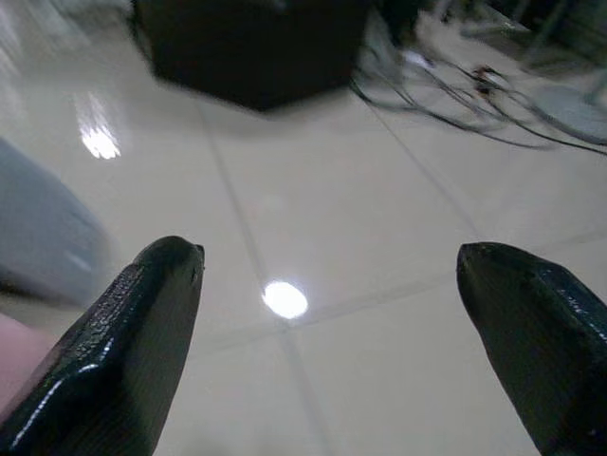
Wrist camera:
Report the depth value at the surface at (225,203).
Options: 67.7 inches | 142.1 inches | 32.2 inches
32.2 inches
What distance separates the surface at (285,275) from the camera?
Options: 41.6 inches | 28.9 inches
28.9 inches
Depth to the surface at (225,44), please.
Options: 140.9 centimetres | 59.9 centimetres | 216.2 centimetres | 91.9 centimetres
91.9 centimetres
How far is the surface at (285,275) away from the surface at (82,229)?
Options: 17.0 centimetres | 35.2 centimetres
35.2 centimetres
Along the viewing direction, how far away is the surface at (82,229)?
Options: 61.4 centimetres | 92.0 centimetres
61.4 centimetres
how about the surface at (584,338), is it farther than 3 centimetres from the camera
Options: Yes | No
Yes
